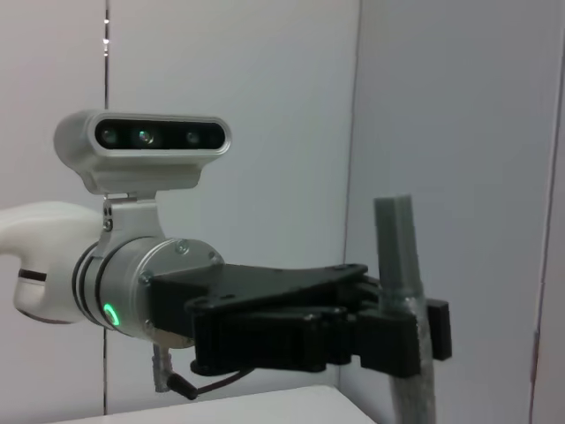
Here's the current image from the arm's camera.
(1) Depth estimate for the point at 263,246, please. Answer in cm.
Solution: 80.8
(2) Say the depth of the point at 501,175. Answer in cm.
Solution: 53.0
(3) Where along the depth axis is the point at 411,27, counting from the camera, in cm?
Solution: 67.8
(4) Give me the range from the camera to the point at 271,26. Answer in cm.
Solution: 76.3
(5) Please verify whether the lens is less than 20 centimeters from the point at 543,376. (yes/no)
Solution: no
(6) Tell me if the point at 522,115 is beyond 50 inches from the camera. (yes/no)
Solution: no
